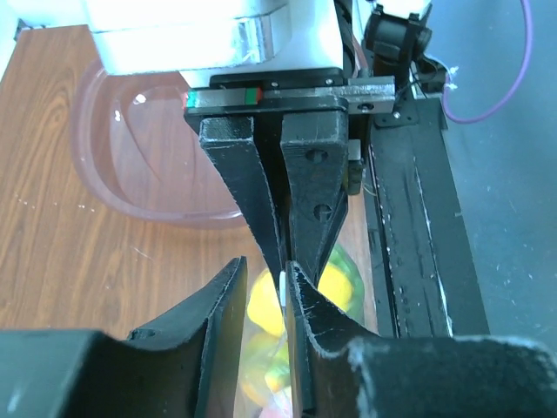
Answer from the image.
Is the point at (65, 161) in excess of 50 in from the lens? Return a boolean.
false
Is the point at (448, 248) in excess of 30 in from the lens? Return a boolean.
false
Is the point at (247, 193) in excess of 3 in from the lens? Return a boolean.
true
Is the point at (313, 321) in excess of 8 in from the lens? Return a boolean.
false
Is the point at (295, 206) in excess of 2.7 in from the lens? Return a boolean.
true
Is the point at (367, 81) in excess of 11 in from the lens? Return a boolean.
false
